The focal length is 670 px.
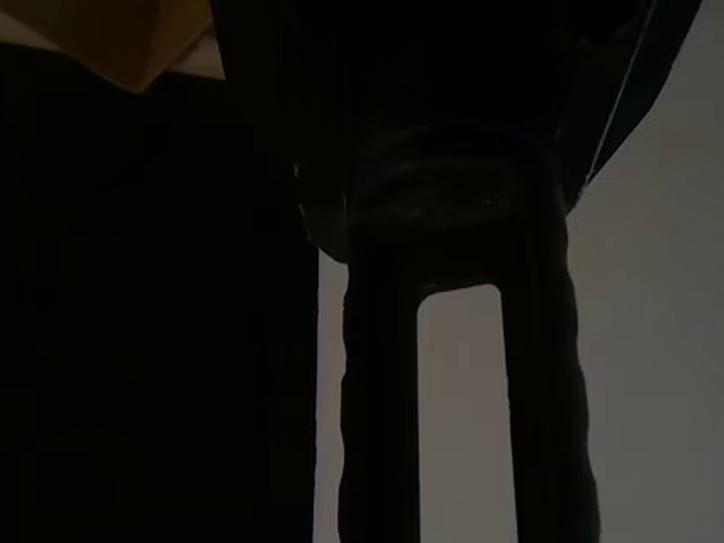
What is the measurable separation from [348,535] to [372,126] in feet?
0.13

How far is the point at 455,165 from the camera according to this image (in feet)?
0.22

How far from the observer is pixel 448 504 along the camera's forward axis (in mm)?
325

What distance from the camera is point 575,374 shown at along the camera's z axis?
63mm

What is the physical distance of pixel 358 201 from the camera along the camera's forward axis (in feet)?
0.23

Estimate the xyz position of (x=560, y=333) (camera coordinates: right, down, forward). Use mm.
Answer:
(19, 6, 63)

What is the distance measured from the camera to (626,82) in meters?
0.07

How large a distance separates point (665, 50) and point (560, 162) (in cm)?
1.5

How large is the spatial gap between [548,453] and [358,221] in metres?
0.03

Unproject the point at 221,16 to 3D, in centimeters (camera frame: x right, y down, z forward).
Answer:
(-1.3, -2.5, 6.7)

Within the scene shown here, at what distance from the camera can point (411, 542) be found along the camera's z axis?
61mm

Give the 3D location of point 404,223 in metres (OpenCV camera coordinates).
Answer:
(0.005, -0.005, 0.070)

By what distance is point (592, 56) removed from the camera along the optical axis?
67 millimetres

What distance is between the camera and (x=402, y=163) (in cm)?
6.9

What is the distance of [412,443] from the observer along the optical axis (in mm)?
64
